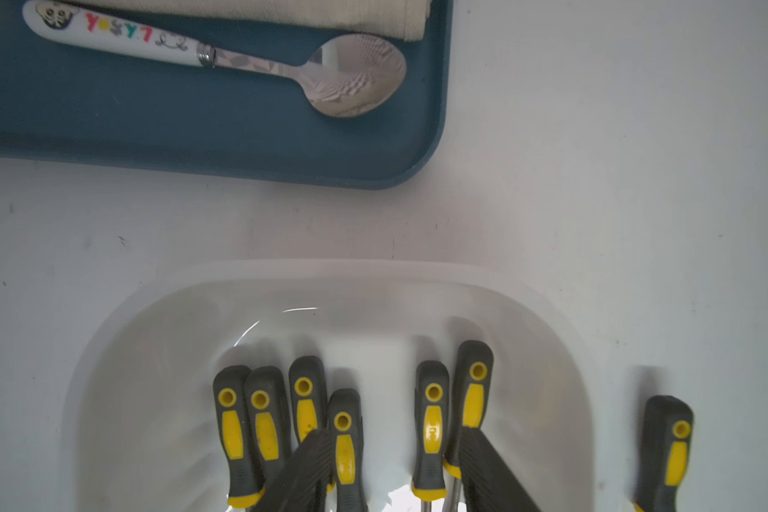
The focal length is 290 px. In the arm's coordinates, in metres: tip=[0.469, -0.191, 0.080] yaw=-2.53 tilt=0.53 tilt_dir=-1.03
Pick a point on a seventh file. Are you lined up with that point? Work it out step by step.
Seventh file: at (668, 443)
Where the gripper would land: (369, 376)
Gap right in the picture ~ 0.153 m
Gap up in the picture ~ -0.031 m
Picture right, in the arm's axes = (cos(yaw), sin(yaw)) = (cos(-2.53), sin(-2.53)) = (-0.819, -0.574)
Picture up, in the arm's axes = (-sin(yaw), cos(yaw)) = (0.574, -0.819)
Move = gap right * picture right + gap up * picture up = 0.153 * (-0.819, -0.574) + (-0.031) * (0.574, -0.819) = (-0.143, -0.062) m
New position = tip + move = (0.469, -0.191) + (-0.143, -0.062) = (0.326, -0.253) m
Distance to move = sqrt((-0.143)**2 + (-0.062)**2) = 0.156 m
Lined up (within 0.02 m)? 0.156 >= 0.02, so no
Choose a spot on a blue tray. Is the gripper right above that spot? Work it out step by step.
Blue tray: at (167, 126)
Where the gripper would land: (369, 376)
Gap right in the picture ~ -0.109 m
Gap up in the picture ~ 0.127 m
Picture right, in the arm's axes = (cos(yaw), sin(yaw)) = (cos(-2.53), sin(-2.53)) = (-0.819, -0.574)
Picture up, in the arm's axes = (-sin(yaw), cos(yaw)) = (0.574, -0.819)
Move = gap right * picture right + gap up * picture up = -0.109 * (-0.819, -0.574) + 0.127 * (0.574, -0.819) = (0.162, -0.041) m
New position = tip + move = (0.469, -0.191) + (0.162, -0.041) = (0.631, -0.232) m
Distance to move = sqrt(0.162**2 + (-0.041)**2) = 0.167 m
Lined up (within 0.02 m)? 0.167 >= 0.02, so no
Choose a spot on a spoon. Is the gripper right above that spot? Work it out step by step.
Spoon: at (346, 82)
Where the gripper would land: (369, 376)
Gap right in the picture ~ -0.011 m
Gap up in the picture ~ 0.143 m
Picture right, in the arm's axes = (cos(yaw), sin(yaw)) = (cos(-2.53), sin(-2.53)) = (-0.819, -0.574)
Picture up, in the arm's axes = (-sin(yaw), cos(yaw)) = (0.574, -0.819)
Move = gap right * picture right + gap up * picture up = -0.011 * (-0.819, -0.574) + 0.143 * (0.574, -0.819) = (0.091, -0.111) m
New position = tip + move = (0.469, -0.191) + (0.091, -0.111) = (0.560, -0.302) m
Distance to move = sqrt(0.091**2 + (-0.111)**2) = 0.144 m
Lined up (within 0.02 m)? 0.144 >= 0.02, so no
